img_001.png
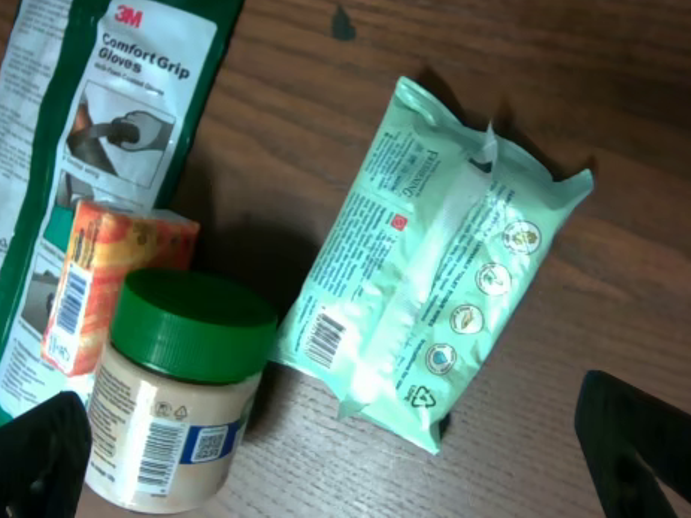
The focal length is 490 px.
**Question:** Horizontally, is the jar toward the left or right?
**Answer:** left

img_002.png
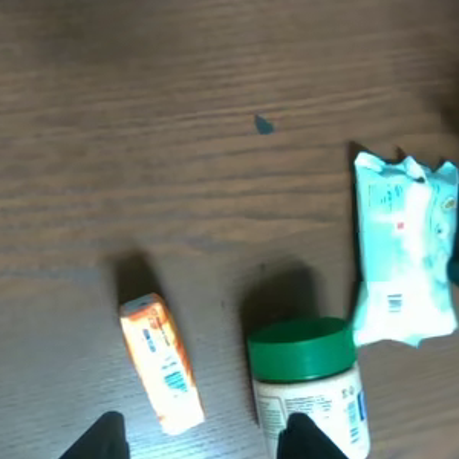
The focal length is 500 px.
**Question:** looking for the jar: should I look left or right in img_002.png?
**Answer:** right

